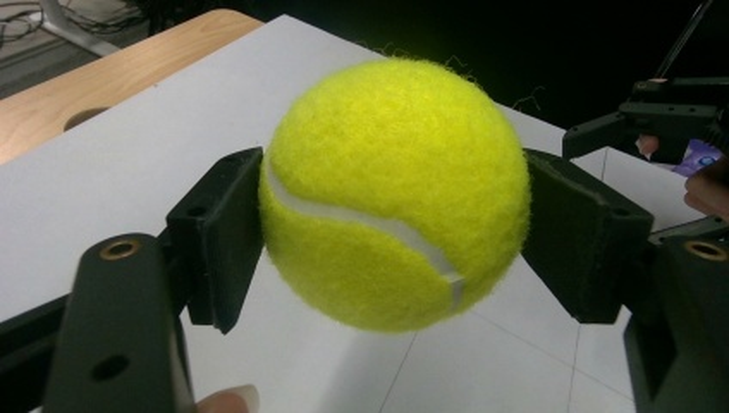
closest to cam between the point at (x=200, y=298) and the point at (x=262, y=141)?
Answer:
the point at (x=200, y=298)
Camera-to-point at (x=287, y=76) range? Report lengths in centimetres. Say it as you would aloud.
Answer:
thirty-eight centimetres
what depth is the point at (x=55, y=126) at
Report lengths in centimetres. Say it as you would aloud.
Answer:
thirty-two centimetres
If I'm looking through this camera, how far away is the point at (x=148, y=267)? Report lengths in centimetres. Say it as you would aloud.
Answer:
seven centimetres
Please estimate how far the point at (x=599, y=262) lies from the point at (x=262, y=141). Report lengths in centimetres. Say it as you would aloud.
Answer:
twenty-eight centimetres
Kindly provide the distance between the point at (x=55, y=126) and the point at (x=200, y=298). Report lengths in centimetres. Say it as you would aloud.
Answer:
thirty-four centimetres
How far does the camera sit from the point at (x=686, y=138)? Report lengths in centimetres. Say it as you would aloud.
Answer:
twenty-three centimetres
